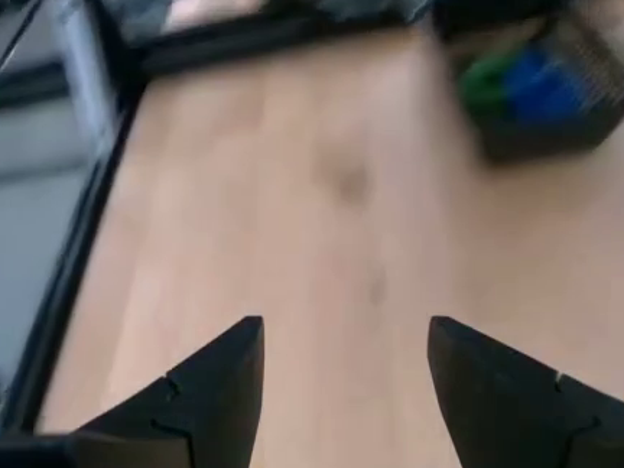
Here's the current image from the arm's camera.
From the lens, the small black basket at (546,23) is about 38.2 cm away.
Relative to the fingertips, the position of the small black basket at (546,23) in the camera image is higher.
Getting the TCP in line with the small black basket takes 18.4 cm to the right and 10.1 cm up.
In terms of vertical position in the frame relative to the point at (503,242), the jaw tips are further down.
